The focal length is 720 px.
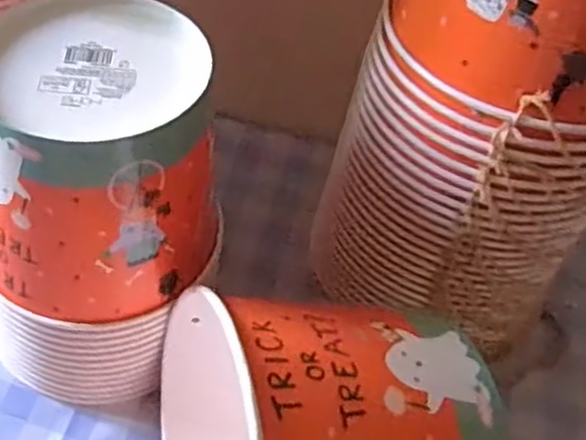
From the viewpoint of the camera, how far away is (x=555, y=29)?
358 mm

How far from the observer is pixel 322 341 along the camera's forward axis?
363mm

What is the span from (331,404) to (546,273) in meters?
0.223

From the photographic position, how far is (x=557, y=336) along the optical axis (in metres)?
0.584

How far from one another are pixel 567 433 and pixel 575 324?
92 mm

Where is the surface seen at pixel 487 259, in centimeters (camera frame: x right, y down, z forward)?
(11.2, 2.1, 46.8)

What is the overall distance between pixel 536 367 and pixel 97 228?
0.342 metres

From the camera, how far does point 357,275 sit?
54.3cm

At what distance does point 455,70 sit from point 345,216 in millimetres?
174

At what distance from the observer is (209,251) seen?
0.458m

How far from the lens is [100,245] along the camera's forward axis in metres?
0.375

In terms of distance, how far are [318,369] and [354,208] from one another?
0.200m

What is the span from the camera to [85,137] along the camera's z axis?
0.333 metres

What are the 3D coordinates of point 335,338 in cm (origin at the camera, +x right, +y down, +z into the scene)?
(1.8, 5.6, 36.9)

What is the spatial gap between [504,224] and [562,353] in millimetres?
176

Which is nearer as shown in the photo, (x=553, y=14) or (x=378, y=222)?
(x=553, y=14)

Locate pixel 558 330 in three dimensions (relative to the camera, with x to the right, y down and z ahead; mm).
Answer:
(188, 77, 588)

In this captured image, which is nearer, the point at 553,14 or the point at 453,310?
the point at 553,14

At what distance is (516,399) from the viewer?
540mm

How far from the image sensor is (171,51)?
1.279 ft
